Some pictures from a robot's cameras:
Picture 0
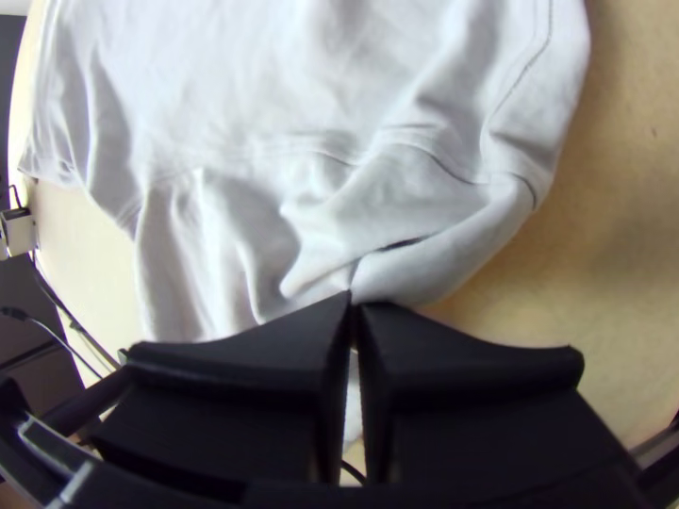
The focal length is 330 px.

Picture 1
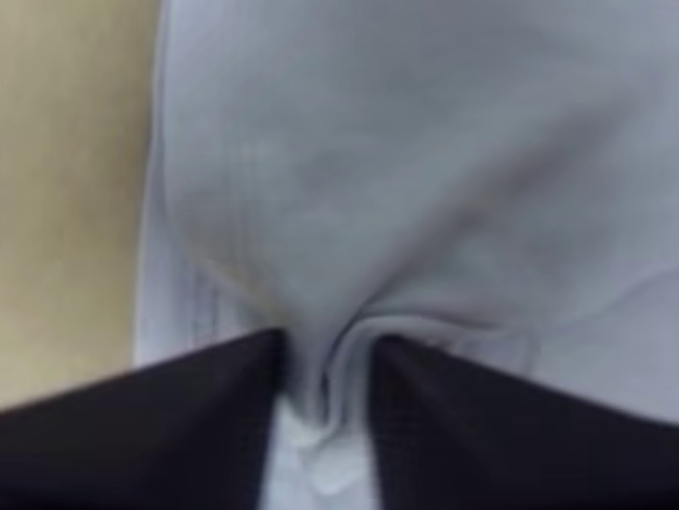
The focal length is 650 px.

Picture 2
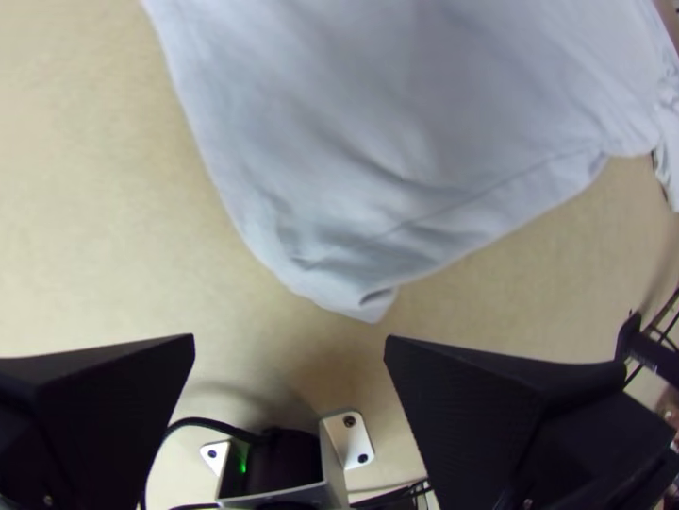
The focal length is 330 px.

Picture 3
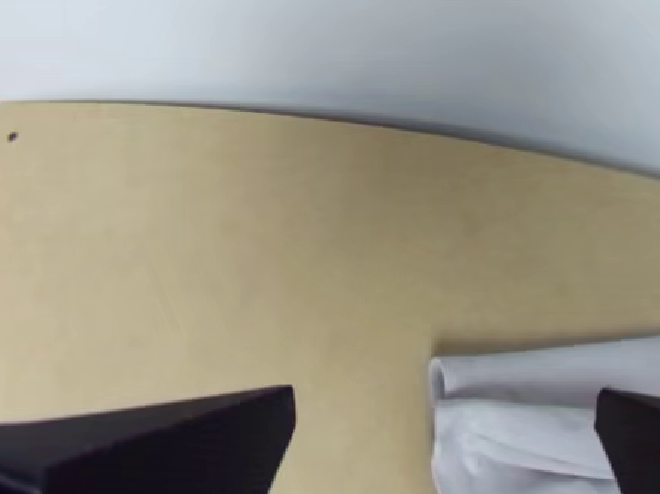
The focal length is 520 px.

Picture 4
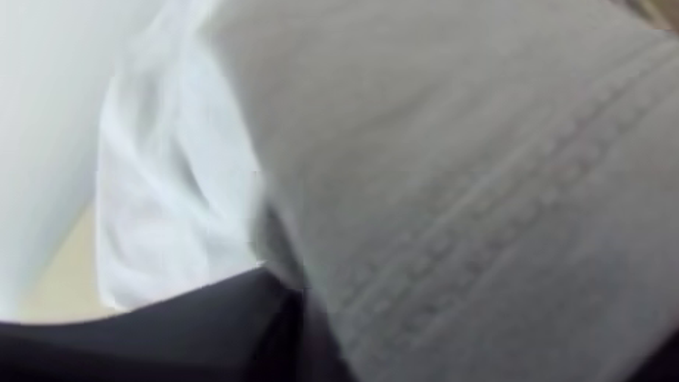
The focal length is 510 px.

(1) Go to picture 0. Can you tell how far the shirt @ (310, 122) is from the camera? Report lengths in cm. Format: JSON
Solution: {"value_cm": 12.1}
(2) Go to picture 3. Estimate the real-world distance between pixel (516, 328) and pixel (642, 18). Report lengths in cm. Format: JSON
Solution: {"value_cm": 20.1}
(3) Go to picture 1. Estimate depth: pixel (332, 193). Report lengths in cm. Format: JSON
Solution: {"value_cm": 15.2}
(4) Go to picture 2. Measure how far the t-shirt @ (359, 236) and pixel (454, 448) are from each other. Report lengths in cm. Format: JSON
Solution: {"value_cm": 12.1}
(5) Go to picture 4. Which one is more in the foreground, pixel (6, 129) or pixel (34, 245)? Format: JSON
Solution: {"value": "pixel (6, 129)"}
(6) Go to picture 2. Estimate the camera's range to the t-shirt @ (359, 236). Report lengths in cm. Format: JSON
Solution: {"value_cm": 17.3}
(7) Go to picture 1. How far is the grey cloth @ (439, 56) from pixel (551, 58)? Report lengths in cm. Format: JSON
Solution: {"value_cm": 4.2}
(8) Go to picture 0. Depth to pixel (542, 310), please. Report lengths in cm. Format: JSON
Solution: {"value_cm": 11.2}
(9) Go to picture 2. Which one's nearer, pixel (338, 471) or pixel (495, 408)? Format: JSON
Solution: {"value": "pixel (495, 408)"}
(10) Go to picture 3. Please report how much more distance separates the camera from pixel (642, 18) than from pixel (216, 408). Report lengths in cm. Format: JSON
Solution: {"value_cm": 16.0}
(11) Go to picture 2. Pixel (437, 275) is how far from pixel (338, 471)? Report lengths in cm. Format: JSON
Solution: {"value_cm": 14.0}
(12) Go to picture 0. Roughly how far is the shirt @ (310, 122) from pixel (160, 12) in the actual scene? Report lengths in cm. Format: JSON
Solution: {"value_cm": 14.6}
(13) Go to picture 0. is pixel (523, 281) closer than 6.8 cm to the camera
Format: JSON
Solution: {"value": false}
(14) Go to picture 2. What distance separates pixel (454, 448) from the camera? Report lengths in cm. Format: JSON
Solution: {"value_cm": 6.7}
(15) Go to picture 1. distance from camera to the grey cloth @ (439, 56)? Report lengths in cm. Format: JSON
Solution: {"value_cm": 16.8}
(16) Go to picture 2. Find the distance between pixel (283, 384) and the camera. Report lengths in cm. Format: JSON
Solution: {"value_cm": 18.5}
